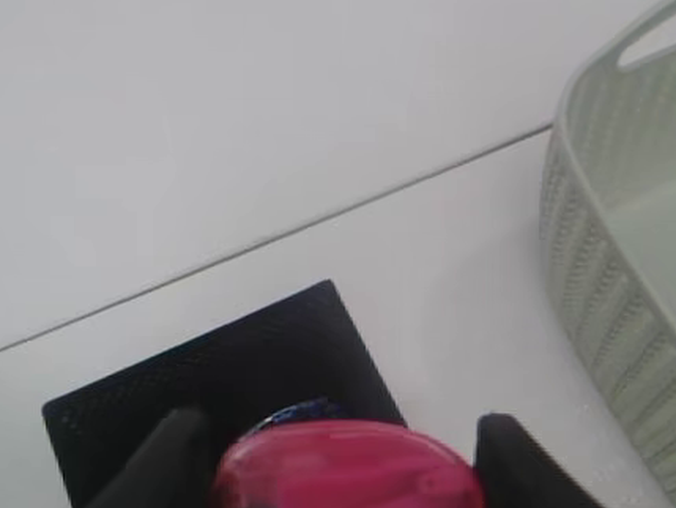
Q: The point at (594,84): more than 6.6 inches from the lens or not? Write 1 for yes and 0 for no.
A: 1
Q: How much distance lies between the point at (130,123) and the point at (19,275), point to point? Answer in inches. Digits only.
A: 3.1
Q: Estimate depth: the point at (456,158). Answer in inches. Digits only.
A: 12.8
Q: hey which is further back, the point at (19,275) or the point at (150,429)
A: point at (19,275)
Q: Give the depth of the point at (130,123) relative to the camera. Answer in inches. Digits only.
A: 13.2
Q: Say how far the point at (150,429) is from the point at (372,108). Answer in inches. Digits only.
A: 8.1
